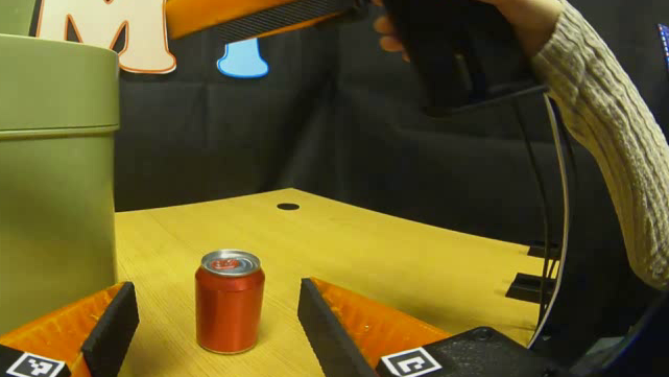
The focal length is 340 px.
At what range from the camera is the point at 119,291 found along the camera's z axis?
115 millimetres

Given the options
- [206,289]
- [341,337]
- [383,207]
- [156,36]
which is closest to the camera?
[341,337]

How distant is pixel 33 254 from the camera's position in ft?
0.30

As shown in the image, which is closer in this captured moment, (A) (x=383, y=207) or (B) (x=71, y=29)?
(B) (x=71, y=29)

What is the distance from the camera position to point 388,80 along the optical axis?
968 millimetres

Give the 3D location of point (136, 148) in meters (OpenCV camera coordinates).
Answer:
(-0.412, -0.088, 0.606)

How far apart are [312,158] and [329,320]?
3.114 feet

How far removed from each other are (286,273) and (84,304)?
1.240 feet

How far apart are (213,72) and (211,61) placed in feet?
0.11

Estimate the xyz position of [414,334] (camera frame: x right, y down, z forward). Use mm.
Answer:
(32, 57, 105)

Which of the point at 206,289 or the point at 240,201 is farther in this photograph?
the point at 240,201

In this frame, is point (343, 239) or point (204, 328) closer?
point (204, 328)

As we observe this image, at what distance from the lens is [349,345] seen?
99mm

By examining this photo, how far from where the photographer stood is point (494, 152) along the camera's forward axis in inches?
33.32

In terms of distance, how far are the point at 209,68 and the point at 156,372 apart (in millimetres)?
717

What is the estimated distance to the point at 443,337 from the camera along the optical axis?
0.330ft

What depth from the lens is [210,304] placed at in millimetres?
239

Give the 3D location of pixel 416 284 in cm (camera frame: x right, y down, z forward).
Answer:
(12.6, 15.4, 45.5)

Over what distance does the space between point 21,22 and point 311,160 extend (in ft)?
3.02

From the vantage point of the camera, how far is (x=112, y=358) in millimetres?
87

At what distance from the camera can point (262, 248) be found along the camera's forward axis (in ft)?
1.78

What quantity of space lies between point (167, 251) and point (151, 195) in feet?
0.86

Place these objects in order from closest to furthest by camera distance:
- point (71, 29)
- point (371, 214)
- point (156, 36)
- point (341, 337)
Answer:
point (341, 337) → point (71, 29) → point (156, 36) → point (371, 214)
